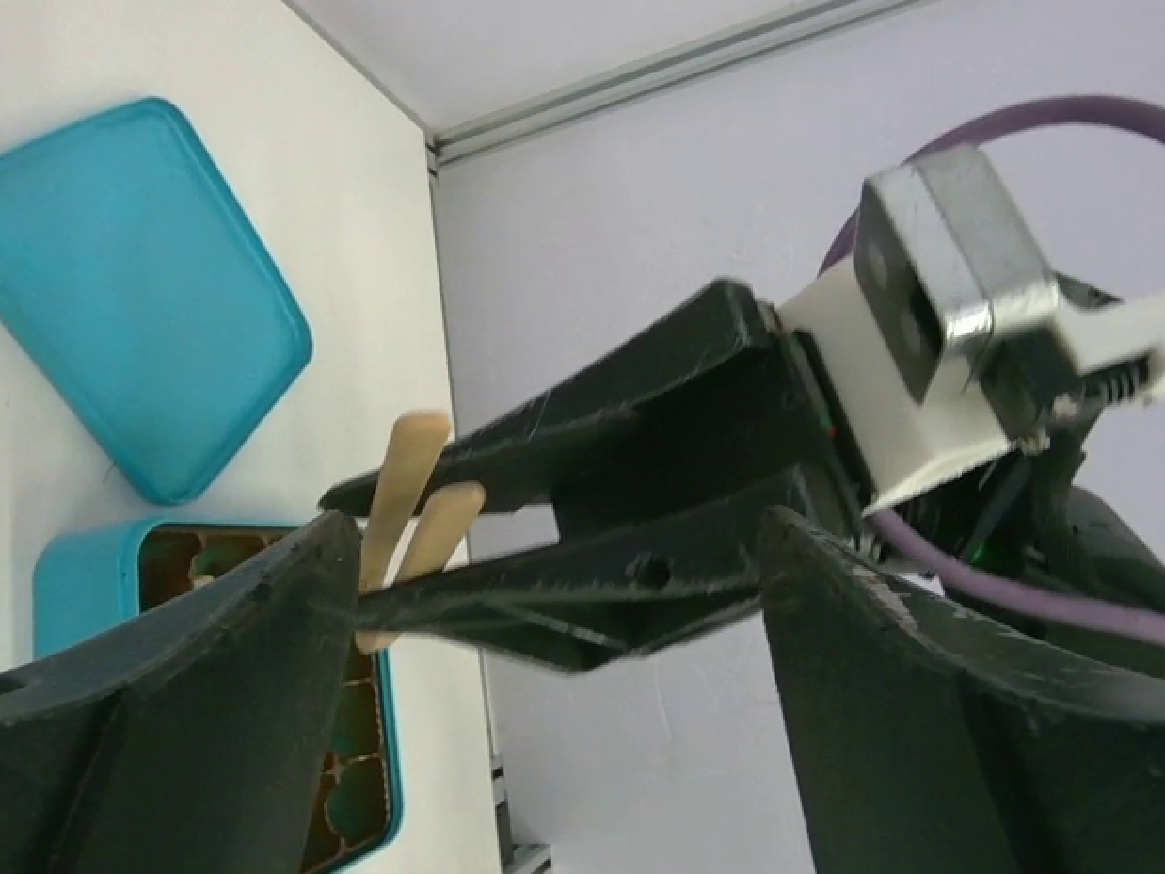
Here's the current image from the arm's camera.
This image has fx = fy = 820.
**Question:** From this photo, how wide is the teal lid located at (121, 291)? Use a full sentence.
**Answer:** Measured across, the teal lid located at (121, 291) comes to 18.9 cm.

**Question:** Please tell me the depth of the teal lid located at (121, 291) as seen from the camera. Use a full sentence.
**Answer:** The depth at the teal lid located at (121, 291) is 43.0 cm.

